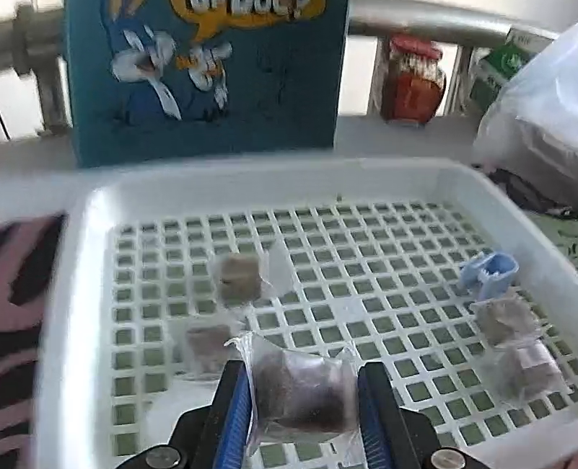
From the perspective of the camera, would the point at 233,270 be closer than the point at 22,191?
Yes

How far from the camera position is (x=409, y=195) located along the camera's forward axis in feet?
1.140

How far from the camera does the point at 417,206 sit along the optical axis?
1.123 ft

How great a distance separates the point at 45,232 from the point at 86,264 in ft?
0.277

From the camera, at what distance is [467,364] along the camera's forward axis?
0.716 ft

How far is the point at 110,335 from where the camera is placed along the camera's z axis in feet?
0.709

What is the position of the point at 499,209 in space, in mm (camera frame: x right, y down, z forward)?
(162, -21, 315)

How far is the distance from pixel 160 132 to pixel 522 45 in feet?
1.510

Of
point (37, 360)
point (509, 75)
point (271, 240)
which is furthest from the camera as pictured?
point (509, 75)

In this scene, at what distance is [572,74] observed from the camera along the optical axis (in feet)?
1.196

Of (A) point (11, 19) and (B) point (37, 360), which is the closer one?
(B) point (37, 360)

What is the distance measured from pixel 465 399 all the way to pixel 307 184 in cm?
19.0

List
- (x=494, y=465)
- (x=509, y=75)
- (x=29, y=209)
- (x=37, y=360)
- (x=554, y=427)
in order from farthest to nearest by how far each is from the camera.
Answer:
(x=509, y=75) > (x=29, y=209) > (x=37, y=360) > (x=554, y=427) > (x=494, y=465)

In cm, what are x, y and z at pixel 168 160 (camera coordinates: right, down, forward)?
(-11.3, -7.0, 40.2)

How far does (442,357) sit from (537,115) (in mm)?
320

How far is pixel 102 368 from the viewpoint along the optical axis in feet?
0.652

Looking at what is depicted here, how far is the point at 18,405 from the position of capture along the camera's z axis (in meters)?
0.183

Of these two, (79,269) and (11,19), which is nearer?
(79,269)

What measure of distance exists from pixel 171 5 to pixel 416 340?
0.325 meters

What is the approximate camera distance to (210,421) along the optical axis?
0.086m

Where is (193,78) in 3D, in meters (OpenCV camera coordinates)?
(-0.086, -0.141, 0.377)

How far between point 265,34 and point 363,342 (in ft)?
0.938

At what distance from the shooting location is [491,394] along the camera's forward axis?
0.202 meters
